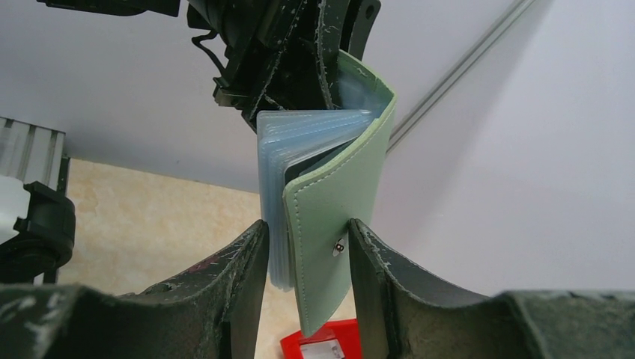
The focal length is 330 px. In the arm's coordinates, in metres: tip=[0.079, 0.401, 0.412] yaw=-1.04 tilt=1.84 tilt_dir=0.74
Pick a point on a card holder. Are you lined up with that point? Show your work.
Card holder: at (324, 202)
Spot straight below the gripper: (309, 226)
Offset right in the image ≈ -0.006 m, ignoring height (the point only appears right of the landing spot because of the viewpoint)
Offset up in the image ≈ -0.007 m, ignoring height (the point only appears above the landing spot because of the viewpoint)
Image right, in the arm's axes = (cos(yaw), sin(yaw)) = (cos(-1.04), sin(-1.04)) = (0.506, -0.862)
Image up, in the arm's axes = (-sin(yaw), cos(yaw)) = (0.862, 0.506)
Move = offset right × image right + offset up × image up = -0.006 × (0.506, -0.862) + (-0.007) × (0.862, 0.506) = (-0.009, 0.002) m
Goal = tip + move = (0.079, 0.401) + (-0.009, 0.002) = (0.070, 0.403) m
Distance to move = √((-0.009)² + 0.002²) = 0.009 m
Lined up (within 0.02 m)? 0.009 < 0.02, so yes
